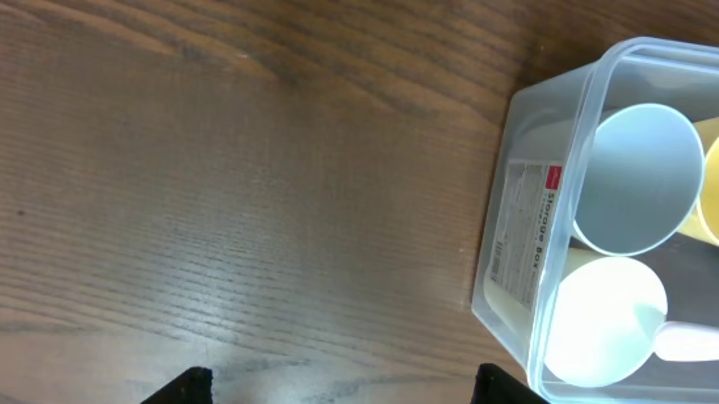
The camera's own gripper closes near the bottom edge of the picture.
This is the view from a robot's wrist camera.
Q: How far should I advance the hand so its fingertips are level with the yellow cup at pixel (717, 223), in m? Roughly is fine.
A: I'd say 0.14 meters.
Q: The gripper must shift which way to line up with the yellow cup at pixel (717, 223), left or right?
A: Right, no doubt.
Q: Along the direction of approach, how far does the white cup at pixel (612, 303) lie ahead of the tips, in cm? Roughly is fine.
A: Around 12 centimeters forward.
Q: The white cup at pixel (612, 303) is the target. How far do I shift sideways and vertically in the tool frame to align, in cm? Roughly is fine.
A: The sideways and vertical offset from the gripper's axis to the white cup at pixel (612, 303) is 15 centimeters to the right and 6 centimeters down.
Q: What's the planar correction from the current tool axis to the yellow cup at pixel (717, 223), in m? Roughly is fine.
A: You'd move 0.21 meters to the right and 0.02 meters down.
